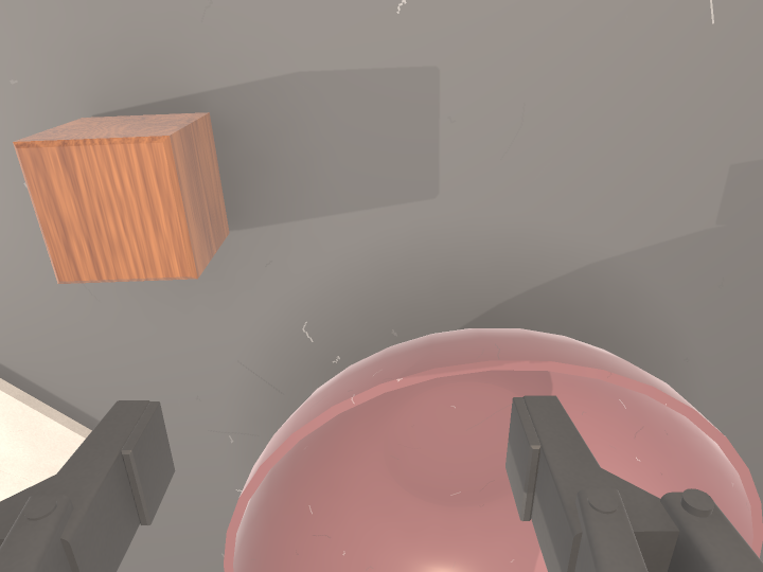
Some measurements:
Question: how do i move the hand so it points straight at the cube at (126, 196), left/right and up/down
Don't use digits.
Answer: Fifty-nine millimetres left, then thirty-nine millimetres up.

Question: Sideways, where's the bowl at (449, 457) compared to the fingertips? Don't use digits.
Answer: Thirty-nine millimetres right.

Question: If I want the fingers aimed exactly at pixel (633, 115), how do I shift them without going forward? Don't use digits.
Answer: Ninety-one millimetres right, then fifty-four millimetres up.

